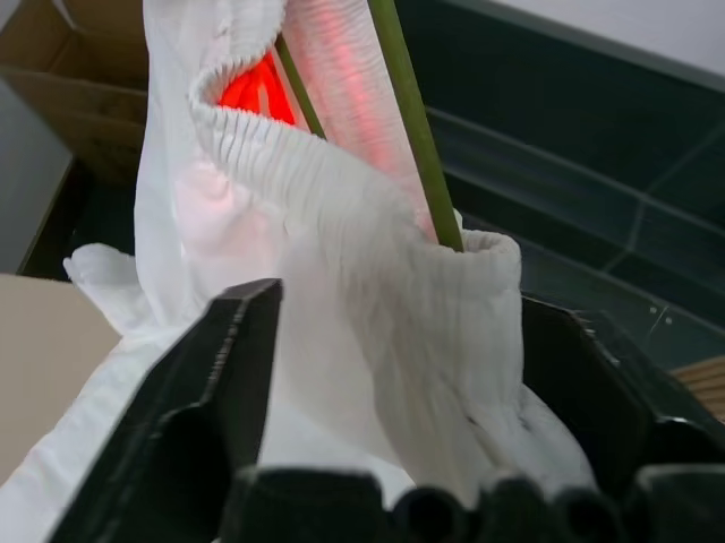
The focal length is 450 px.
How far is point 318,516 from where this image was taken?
0.051m

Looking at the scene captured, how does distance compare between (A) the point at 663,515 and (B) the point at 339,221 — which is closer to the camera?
(A) the point at 663,515

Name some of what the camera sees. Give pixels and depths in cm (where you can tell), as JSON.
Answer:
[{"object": "wire hanger", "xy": [414, 113]}, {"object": "gathered waistband", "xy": [341, 182], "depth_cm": 9.6}]

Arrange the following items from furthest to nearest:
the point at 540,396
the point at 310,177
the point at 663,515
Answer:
the point at 310,177 > the point at 540,396 > the point at 663,515

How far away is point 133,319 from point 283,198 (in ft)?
0.746

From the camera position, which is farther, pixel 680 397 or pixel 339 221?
pixel 339 221

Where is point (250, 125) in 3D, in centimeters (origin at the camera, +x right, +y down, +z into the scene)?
(-2.4, -3.2, 9.9)

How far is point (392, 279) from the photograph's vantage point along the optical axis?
7.7 cm

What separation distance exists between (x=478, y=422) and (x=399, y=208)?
0.124 ft

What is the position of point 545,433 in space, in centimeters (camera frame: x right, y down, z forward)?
(2.8, 2.5, 6.7)

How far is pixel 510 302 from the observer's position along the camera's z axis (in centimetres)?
6.7

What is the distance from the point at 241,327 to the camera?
0.236ft

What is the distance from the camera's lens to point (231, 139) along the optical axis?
10.1 centimetres

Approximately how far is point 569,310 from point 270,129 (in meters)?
0.071

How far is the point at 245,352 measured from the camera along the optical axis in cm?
7.0

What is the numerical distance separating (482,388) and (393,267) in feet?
0.079

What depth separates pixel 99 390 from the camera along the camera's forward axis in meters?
0.274

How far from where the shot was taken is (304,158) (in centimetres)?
9.9
